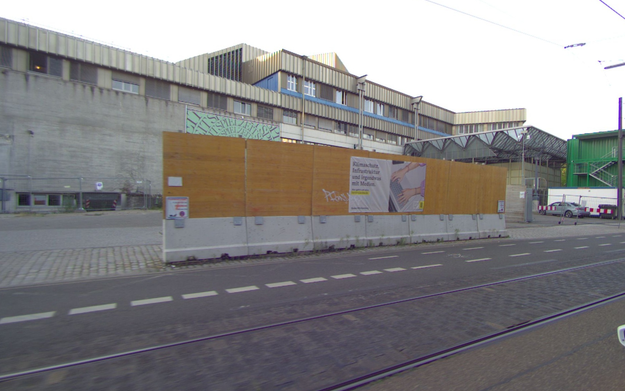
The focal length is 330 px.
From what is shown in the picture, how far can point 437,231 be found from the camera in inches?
485

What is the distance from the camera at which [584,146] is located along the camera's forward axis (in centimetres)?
3656

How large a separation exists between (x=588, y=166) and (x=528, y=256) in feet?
122

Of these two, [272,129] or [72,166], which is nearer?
[72,166]

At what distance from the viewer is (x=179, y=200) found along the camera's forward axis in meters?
7.93

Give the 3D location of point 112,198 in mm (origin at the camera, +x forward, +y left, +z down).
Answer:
(20956, 12725, 183)

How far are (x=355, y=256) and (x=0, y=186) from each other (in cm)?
2035

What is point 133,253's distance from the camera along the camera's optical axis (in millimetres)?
8333

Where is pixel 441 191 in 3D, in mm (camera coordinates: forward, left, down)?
(12569, -4981, -140)

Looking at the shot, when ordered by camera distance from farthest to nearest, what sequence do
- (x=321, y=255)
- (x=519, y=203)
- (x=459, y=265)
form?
(x=519, y=203) > (x=321, y=255) > (x=459, y=265)

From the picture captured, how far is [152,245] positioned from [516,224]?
63.7ft

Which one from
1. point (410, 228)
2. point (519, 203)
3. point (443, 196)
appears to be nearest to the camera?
point (410, 228)

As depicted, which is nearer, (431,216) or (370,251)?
(370,251)

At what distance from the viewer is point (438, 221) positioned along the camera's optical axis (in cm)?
1246

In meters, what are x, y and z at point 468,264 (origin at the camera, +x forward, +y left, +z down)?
(7.57, -3.66, 1.55)

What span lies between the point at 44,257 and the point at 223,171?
444 centimetres

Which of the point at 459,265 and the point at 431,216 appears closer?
the point at 459,265

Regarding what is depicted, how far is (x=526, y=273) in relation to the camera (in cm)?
670

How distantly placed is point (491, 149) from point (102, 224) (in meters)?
38.1

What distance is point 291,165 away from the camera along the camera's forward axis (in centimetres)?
933

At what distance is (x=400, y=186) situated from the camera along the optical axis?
11438 mm

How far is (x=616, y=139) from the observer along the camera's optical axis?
34.3 m

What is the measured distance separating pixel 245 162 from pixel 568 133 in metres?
40.8
